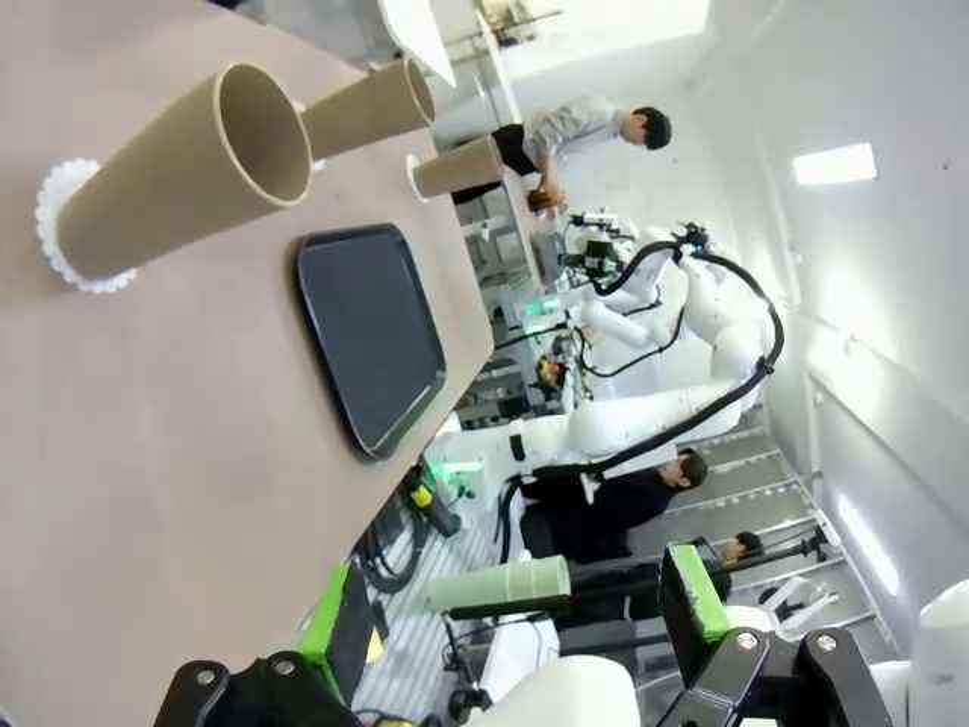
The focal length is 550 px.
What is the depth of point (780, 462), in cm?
448.6
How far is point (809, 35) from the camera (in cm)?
240.5
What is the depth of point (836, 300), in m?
3.174
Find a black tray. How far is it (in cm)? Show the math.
Pixel: (358, 283)
Endpoints: (338, 230), (407, 431)
Span in pixels = √((407 - 338)² + (431 - 230)²) = 213 px
Real span ≈ 26.4 cm
Depth = focal length · real span / span in pixels = 550 · 26.4 / 213 = 68.2 cm
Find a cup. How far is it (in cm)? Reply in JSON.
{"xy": [220, 162], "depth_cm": 22.3}
